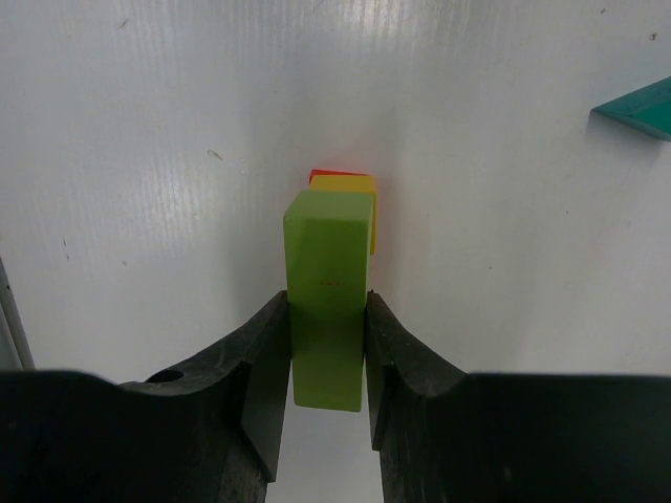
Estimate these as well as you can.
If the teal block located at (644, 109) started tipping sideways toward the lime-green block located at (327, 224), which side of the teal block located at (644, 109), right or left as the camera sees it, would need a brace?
left

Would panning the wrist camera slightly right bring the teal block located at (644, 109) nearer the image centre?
yes

